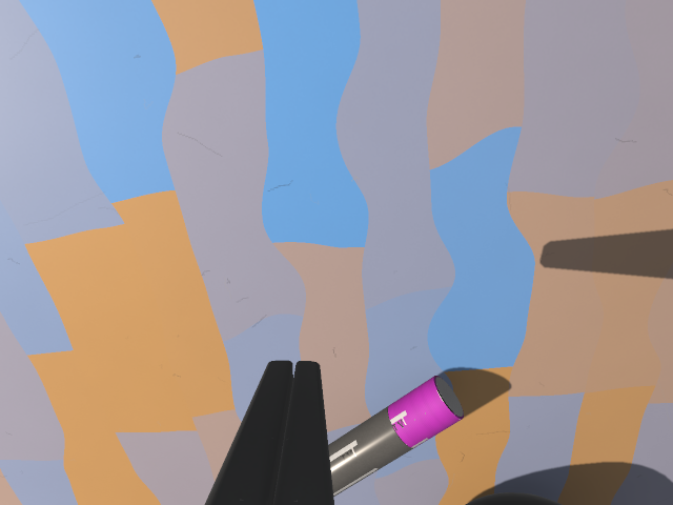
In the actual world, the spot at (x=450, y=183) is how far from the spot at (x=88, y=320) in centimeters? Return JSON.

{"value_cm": 13.7}

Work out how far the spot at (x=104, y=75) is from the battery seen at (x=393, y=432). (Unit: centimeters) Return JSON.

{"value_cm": 15.4}

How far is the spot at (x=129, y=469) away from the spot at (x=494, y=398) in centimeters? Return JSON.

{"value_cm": 15.9}

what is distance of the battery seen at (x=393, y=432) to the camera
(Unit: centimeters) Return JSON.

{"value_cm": 18.6}

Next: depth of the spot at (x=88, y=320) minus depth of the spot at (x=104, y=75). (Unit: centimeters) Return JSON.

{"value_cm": 3.8}

